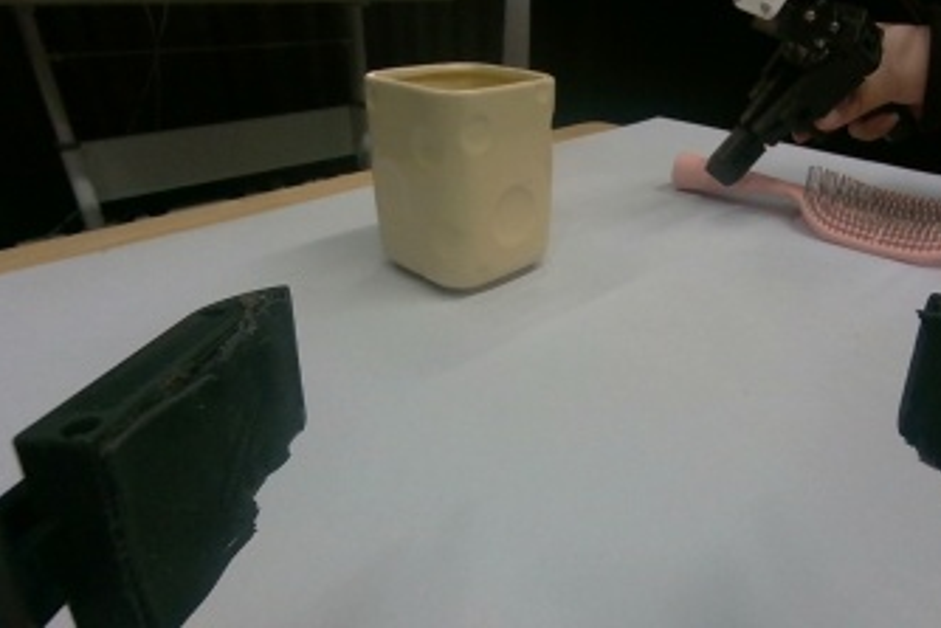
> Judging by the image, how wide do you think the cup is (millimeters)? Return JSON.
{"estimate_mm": 98}
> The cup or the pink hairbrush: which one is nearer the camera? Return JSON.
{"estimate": "cup"}
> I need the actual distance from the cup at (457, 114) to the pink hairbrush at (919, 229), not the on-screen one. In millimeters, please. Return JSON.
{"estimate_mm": 331}
